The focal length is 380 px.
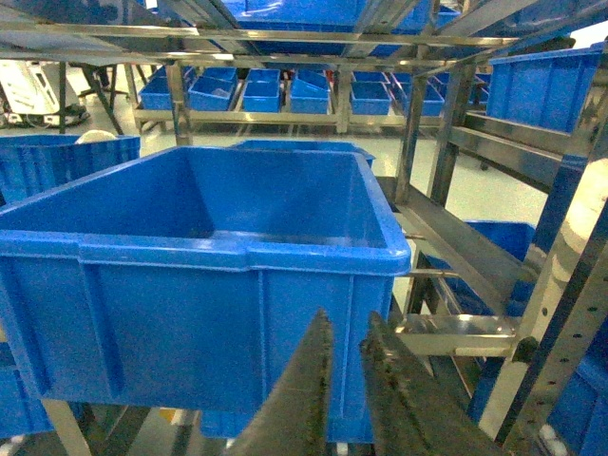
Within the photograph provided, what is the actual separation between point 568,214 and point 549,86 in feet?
1.952

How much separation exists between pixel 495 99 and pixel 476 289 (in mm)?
687

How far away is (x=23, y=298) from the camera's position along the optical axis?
298 millimetres

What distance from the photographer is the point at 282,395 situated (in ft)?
0.225

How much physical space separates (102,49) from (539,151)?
86.4cm

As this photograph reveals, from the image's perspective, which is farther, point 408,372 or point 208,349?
point 208,349

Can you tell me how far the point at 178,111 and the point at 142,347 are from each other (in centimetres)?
86.5

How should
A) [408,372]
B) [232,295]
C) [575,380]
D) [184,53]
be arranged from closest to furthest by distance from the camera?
1. [408,372]
2. [232,295]
3. [575,380]
4. [184,53]

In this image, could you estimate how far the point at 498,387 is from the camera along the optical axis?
545 millimetres

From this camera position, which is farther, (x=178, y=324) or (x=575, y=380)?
(x=575, y=380)

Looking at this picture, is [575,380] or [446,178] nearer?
[575,380]

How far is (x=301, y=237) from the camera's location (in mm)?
744

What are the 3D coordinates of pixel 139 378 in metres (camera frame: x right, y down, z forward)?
(-0.151, 0.123, 0.326)

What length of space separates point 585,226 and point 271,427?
0.464 m

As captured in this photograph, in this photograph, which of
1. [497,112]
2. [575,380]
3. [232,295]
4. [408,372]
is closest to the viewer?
[408,372]

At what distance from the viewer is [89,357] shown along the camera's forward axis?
0.318 metres

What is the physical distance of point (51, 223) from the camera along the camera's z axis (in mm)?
370

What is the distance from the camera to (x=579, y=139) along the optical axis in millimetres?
395

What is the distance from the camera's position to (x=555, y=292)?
0.457 metres

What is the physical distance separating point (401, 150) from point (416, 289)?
1.539 ft

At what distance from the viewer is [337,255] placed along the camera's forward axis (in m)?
0.260

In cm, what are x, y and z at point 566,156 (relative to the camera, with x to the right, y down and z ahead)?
(27.5, -8.8, 41.3)

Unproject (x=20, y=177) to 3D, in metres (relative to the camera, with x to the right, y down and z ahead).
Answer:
(-0.591, -0.121, 0.758)
